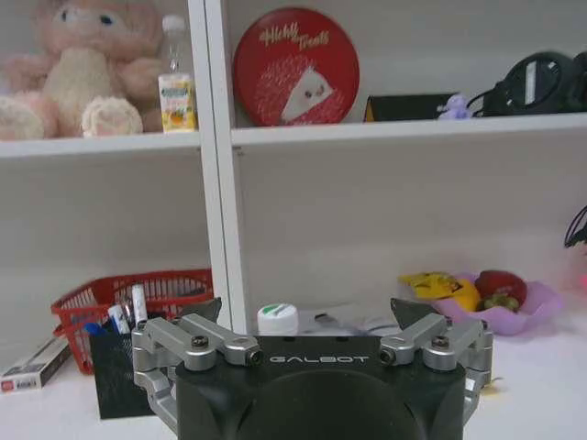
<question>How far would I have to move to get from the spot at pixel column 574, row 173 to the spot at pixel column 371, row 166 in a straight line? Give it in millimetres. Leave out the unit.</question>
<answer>434</answer>
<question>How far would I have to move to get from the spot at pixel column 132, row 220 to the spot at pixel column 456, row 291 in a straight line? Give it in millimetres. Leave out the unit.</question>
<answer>597</answer>
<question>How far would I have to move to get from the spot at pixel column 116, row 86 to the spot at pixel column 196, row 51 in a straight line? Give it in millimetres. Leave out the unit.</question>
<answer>198</answer>
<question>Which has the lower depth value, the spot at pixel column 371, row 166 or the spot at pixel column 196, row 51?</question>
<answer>spot at pixel column 196, row 51</answer>
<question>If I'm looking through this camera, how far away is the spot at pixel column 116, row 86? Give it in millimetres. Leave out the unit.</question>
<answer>543</answer>
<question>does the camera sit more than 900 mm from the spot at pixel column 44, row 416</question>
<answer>No</answer>
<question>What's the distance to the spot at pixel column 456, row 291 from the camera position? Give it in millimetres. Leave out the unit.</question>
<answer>625</answer>
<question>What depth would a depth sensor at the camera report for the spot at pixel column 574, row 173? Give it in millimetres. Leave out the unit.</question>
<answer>734</answer>
